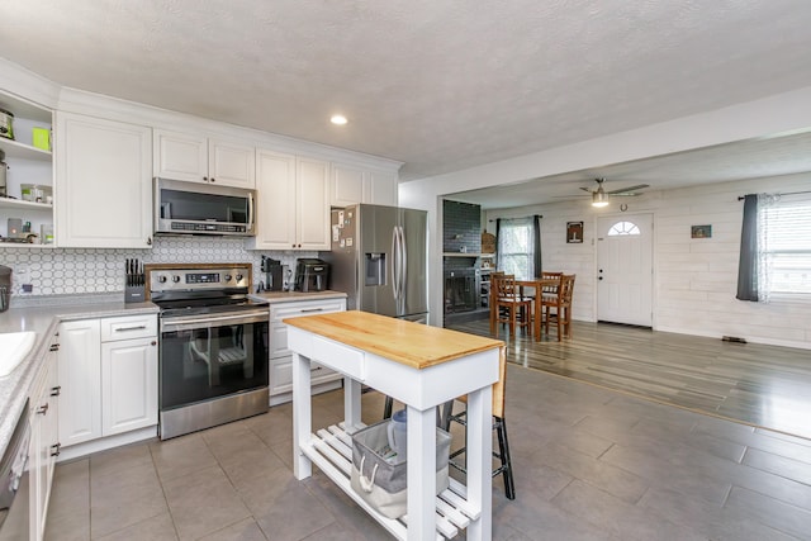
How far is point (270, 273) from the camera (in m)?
3.629
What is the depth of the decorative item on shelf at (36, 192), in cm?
251.0
